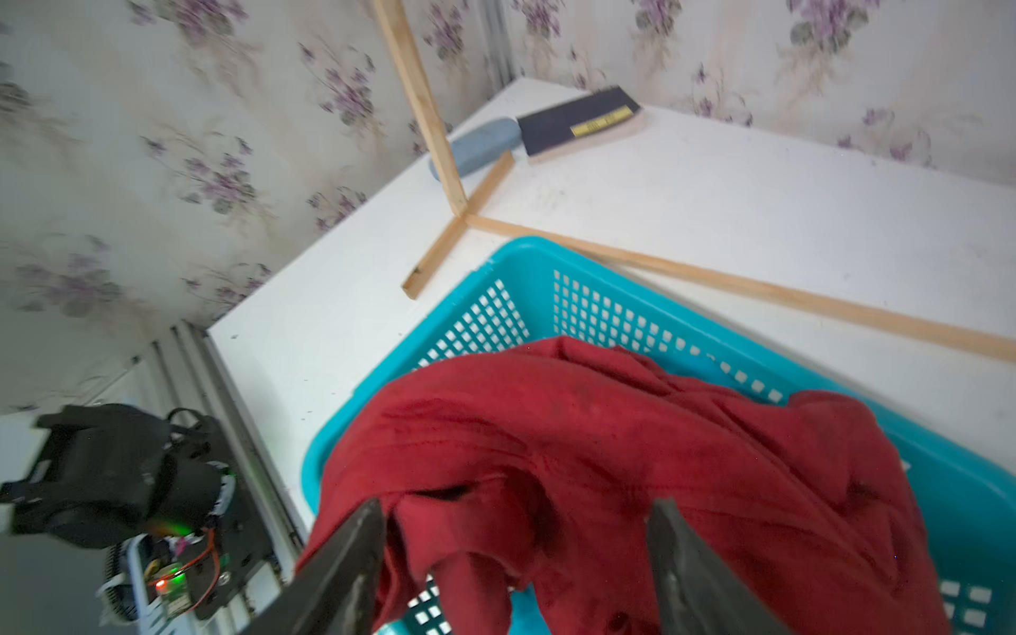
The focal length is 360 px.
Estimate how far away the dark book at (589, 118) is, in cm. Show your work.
Real span ≈ 18.5 cm
Edge pixels: (523, 140), (638, 103)
Apparent span = √((638 − 523)² + (140 − 103)²) = 121 px
Depth = focal length × real span / apparent span = 360 × 18.5 / 121 = 55.0 cm
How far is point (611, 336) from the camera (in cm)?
31.4
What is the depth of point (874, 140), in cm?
44.4
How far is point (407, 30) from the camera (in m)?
0.337
